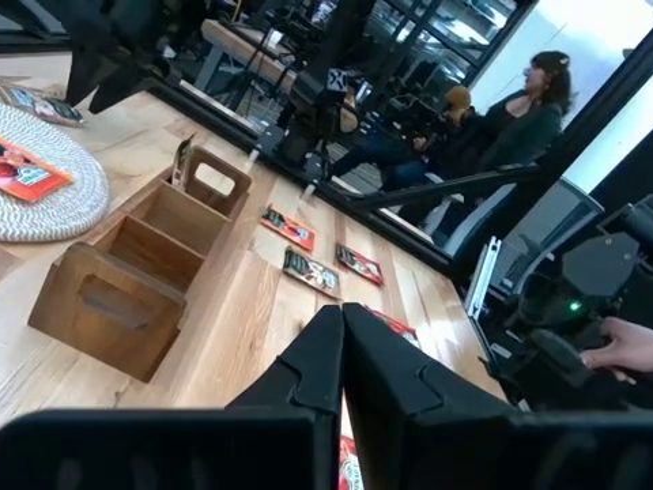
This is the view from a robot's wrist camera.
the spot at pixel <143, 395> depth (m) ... 0.256
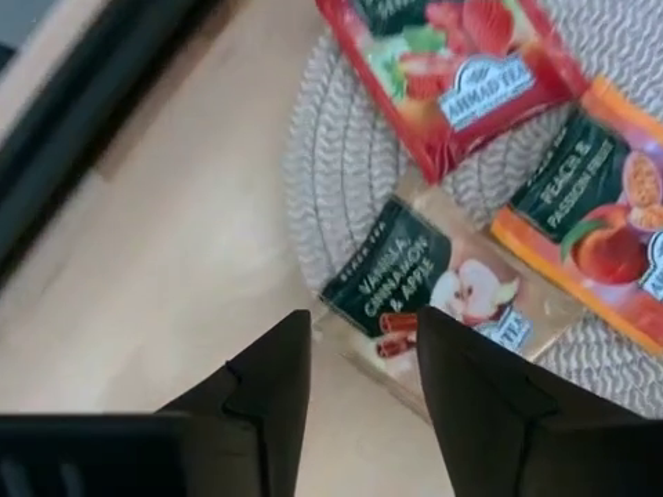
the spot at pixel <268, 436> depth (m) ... 0.062
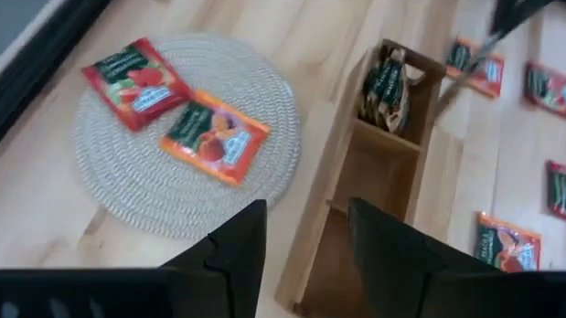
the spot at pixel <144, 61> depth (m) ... 0.271
